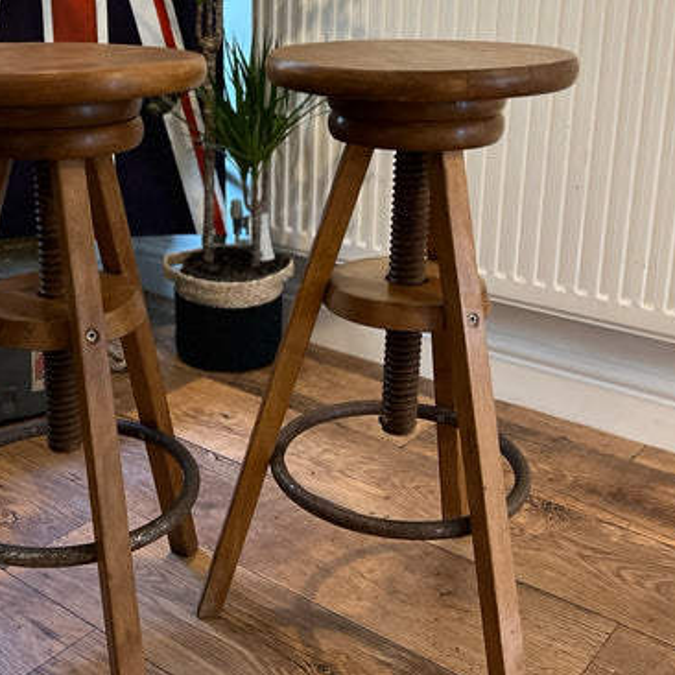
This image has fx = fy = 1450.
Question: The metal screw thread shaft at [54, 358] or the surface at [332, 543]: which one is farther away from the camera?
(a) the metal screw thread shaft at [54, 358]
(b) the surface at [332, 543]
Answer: b

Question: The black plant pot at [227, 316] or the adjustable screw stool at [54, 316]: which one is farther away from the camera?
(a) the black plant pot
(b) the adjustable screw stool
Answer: a

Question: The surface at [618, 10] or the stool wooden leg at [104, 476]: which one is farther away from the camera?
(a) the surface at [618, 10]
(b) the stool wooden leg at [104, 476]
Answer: a

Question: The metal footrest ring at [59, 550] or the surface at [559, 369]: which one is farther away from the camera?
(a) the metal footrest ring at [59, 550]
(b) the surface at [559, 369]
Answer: b

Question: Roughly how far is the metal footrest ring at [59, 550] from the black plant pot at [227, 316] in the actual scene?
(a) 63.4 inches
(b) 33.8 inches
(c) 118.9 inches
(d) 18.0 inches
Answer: b

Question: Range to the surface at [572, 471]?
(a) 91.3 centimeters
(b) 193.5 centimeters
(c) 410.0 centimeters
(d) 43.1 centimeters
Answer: b

